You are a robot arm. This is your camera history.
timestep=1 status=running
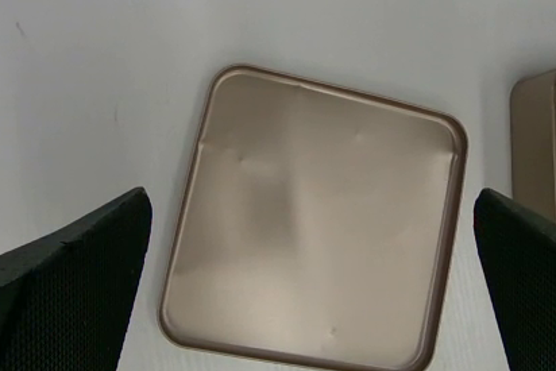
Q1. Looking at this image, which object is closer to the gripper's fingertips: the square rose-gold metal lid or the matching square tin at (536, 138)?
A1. square rose-gold metal lid

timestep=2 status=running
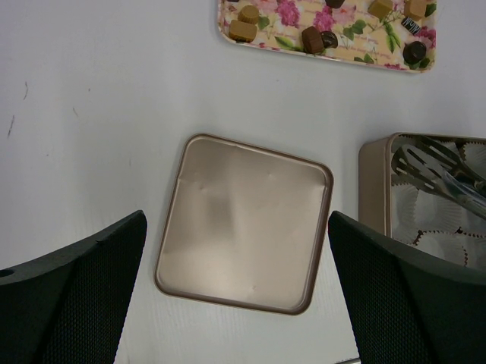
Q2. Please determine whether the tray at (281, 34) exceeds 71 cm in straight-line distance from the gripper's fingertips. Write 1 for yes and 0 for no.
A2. 0

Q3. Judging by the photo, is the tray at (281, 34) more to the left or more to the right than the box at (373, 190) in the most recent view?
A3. left

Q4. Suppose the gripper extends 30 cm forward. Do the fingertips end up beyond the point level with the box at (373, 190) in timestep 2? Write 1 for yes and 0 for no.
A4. 1

